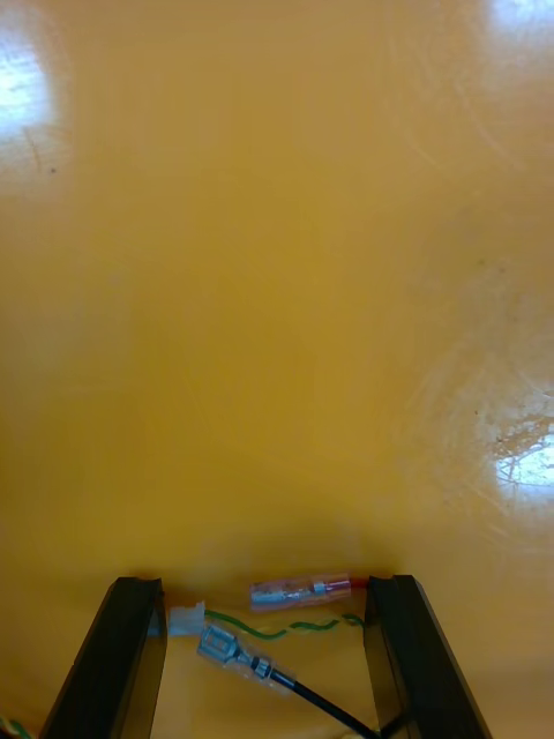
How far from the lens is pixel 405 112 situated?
0.219ft

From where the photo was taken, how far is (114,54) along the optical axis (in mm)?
63

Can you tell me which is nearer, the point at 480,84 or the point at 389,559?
the point at 480,84

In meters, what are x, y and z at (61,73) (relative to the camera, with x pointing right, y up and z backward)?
(-0.029, 0.042, -0.064)

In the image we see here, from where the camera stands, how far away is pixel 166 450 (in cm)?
8.8

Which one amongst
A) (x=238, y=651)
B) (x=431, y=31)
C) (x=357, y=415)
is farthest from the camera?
(x=238, y=651)

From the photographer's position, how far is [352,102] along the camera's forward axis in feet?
0.217

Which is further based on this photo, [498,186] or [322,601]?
[322,601]

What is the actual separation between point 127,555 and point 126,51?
0.093 metres

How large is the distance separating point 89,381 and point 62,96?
4.5 cm

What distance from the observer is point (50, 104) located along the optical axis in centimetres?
6.6

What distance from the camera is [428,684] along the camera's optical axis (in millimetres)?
74

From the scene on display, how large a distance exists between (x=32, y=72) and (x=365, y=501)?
0.093 m

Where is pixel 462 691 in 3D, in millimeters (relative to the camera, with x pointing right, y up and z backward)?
(32, -52, -73)

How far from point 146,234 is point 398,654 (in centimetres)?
8.4

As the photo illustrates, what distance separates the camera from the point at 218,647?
0.108m

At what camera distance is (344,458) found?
90mm

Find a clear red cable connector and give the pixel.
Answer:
[300,591]
